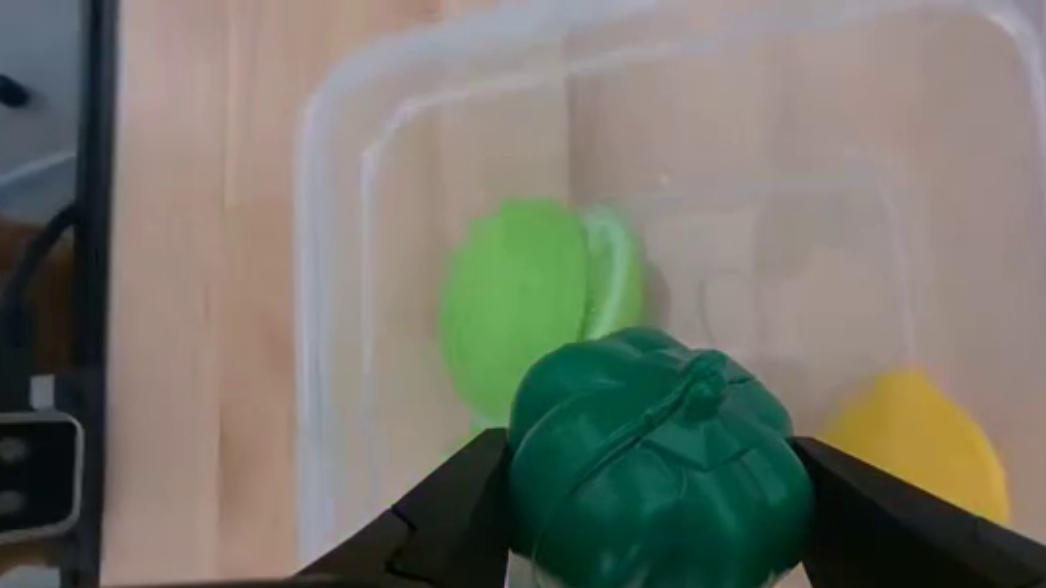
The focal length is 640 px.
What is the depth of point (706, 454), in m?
0.084
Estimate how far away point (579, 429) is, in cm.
8.7
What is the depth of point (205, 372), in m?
0.241
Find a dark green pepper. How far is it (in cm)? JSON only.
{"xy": [657, 489], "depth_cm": 8.1}
